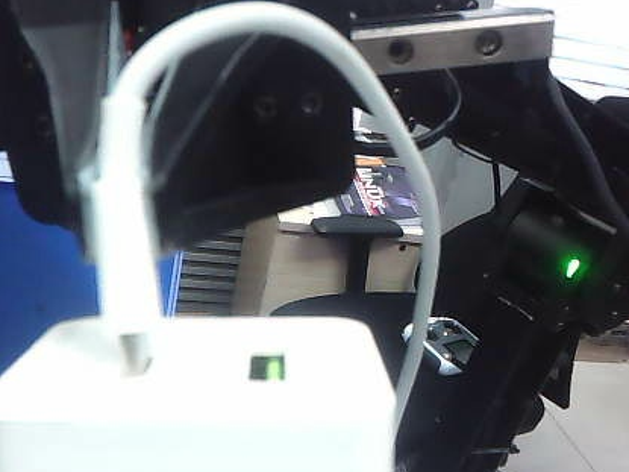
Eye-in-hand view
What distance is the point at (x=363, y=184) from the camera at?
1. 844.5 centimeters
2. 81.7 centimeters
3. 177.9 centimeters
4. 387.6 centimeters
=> 3
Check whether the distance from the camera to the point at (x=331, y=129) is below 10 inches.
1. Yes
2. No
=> 1
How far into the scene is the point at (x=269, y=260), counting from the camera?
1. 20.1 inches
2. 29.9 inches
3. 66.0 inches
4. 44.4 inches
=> 3
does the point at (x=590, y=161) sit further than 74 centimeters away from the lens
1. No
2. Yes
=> 1
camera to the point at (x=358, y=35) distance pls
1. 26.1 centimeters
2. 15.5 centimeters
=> 2
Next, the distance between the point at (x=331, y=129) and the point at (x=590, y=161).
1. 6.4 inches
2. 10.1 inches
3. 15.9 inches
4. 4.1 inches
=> 2
